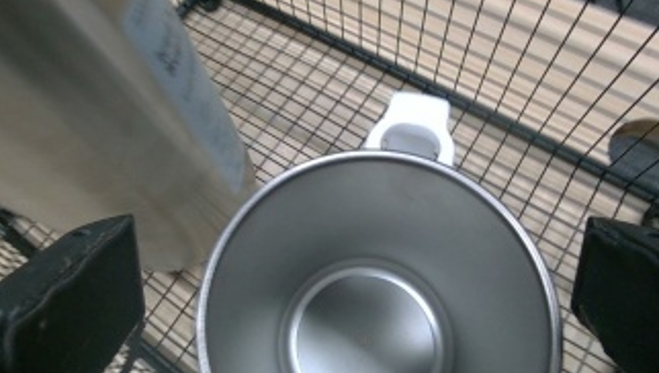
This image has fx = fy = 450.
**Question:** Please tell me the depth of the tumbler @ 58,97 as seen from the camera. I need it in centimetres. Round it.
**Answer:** 10

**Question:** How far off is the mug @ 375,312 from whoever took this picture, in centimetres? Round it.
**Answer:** 11

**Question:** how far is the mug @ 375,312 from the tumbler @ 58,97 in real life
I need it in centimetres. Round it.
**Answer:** 9

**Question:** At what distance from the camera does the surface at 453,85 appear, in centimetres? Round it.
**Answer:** 26

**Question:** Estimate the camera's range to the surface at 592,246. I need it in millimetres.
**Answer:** 78

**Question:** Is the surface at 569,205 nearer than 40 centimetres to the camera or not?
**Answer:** yep

